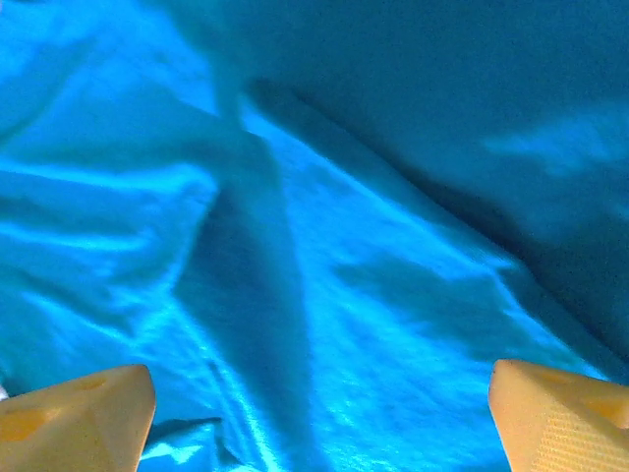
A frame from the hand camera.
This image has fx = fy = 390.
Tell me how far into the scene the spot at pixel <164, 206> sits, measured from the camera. Depth: 0.178 meters.
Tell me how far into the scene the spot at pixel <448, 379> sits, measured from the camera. Depth: 0.127 meters.
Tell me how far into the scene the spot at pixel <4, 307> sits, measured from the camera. Depth: 0.318 meters.
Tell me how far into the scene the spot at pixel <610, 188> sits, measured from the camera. Depth: 0.089 meters.
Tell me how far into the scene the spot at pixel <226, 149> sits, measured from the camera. Depth: 0.147 meters.
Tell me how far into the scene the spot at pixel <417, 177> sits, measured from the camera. Depth: 0.112 meters.
